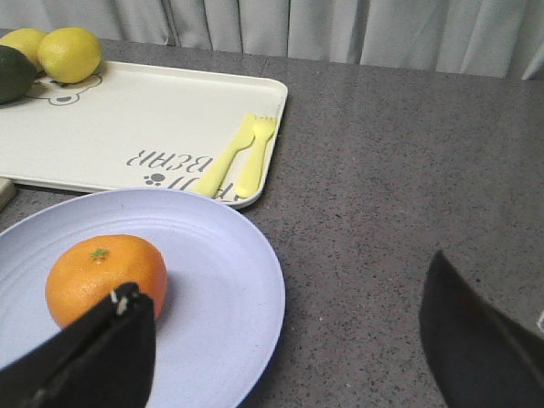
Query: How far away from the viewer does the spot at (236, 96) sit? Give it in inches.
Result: Looks like 22.7 in.
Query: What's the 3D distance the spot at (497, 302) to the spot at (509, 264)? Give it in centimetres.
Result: They're about 4.6 cm apart.
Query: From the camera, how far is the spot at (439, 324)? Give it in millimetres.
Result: I'd estimate 103 mm.
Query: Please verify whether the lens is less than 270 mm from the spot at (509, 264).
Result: no
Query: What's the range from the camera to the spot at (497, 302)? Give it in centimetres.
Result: The camera is 34.8 cm from the spot at (497, 302).
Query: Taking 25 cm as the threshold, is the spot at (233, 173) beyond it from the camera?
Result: yes
